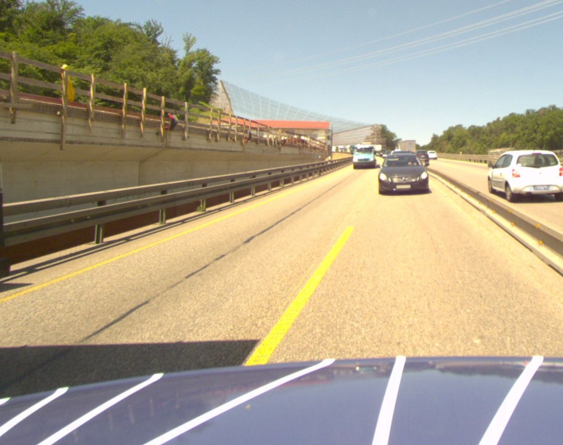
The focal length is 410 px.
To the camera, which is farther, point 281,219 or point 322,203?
point 322,203

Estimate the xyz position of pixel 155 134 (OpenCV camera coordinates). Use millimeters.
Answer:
(-4987, -3812, 18886)

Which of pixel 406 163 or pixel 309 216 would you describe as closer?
pixel 309 216

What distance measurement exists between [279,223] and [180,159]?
13.5m

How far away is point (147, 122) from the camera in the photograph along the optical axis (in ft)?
59.8

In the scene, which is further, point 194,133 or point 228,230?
point 194,133

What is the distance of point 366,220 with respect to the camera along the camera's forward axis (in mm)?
9985

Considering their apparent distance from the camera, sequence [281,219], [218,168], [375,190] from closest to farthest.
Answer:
[281,219] < [375,190] < [218,168]

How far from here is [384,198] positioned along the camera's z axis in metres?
14.1

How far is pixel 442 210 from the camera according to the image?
10.4 meters

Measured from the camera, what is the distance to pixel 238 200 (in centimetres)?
1701

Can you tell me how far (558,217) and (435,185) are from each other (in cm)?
915

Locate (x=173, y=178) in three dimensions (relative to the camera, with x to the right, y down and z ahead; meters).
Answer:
(-5.05, -2.35, 22.61)

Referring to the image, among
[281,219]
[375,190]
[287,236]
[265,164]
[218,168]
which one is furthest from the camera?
[265,164]

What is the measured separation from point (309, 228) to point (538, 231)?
213 inches

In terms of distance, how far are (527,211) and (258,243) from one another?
20.2 ft

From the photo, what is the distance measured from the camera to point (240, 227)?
10364 mm

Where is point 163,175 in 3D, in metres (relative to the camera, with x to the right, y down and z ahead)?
(-5.30, -2.39, 21.74)

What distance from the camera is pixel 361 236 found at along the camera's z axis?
817 cm

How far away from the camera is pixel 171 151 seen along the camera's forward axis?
20.1 meters

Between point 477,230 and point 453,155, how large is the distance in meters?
55.7

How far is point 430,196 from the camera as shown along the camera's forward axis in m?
13.7

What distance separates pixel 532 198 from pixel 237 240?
6.61m
